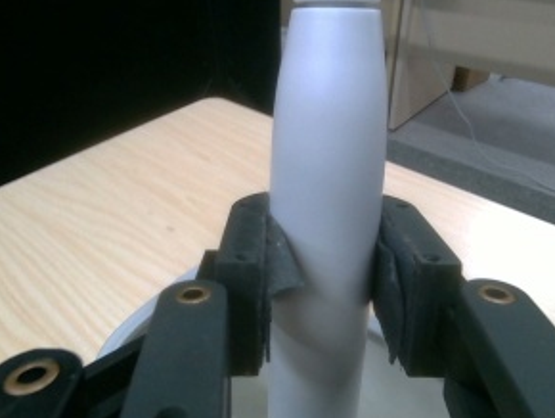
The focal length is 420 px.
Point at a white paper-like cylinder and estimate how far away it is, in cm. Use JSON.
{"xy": [330, 94], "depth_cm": 8.4}
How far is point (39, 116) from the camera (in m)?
0.543
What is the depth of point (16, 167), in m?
0.537
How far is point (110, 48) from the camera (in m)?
0.610
